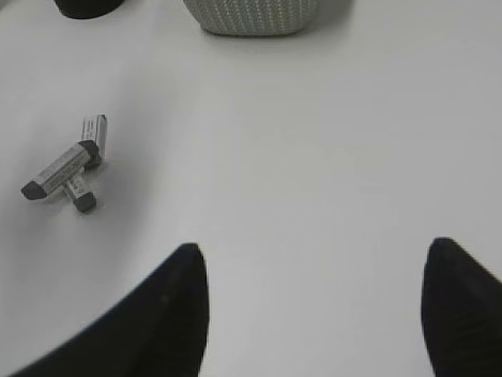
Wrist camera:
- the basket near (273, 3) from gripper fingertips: 41.4 centimeters
